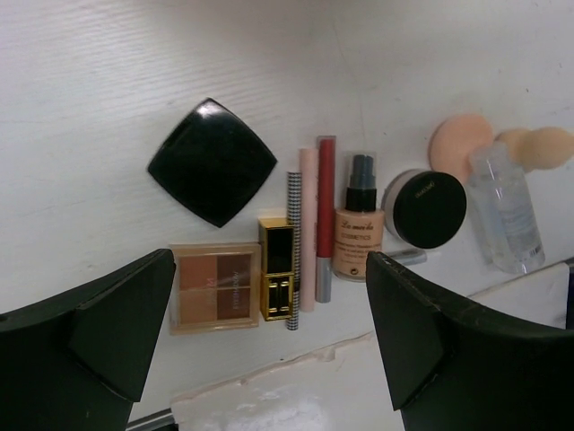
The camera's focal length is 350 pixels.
- Judge whether the gold lipstick at x=277, y=269 lies more than 30 cm away from the camera. Reply YES or NO.
- NO
- Judge whether the eyeshadow palette at x=213, y=287 lies more than 20 cm away from the camera. Reply YES or NO.
- YES
- Judge whether the black square compact at x=212, y=161 lies more than 10 cm away from the camera. Reply YES or NO.
- YES
- Judge whether the spot at pixel x=381, y=189 lies more than 70 cm away from the camera. Reply YES or NO.
- NO
- Judge whether the foundation bottle at x=359, y=229 lies more than 50 cm away from the camera. Reply YES or NO.
- NO
- Judge whether the round dark compact at x=424, y=208 lies more than 12 cm away from the camera. Reply YES or NO.
- YES
- 40 cm: is the red tube at x=325, y=215 farther than that from the camera? Reply YES or NO.
- NO
- How far is the spot at pixel x=261, y=98 from me, looking through this camera?
- 24.6 cm
